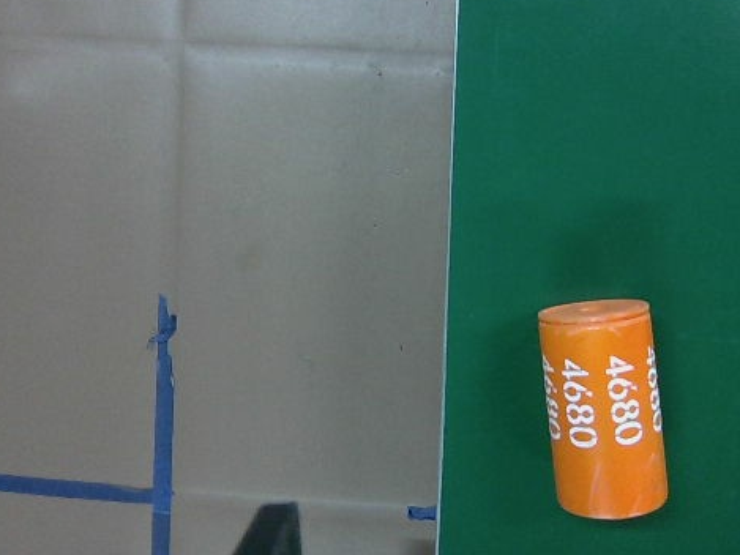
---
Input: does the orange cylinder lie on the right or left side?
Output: right
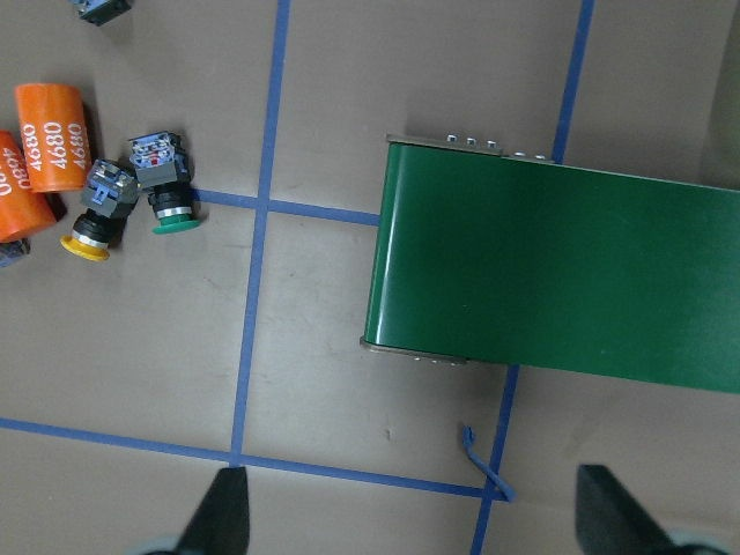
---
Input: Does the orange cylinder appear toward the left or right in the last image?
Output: left
